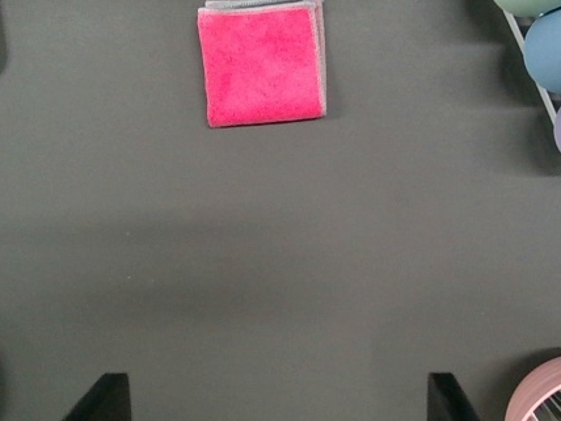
Relative to the camera, the point at (424, 412) sits at a depth of 23.7 inches.
The range from the camera to the point at (286, 294) is 22.8 inches.
The distance from the camera to the point at (289, 277) is 22.6 inches.
The point at (286, 294) and the point at (289, 277) are 0.8 inches apart.
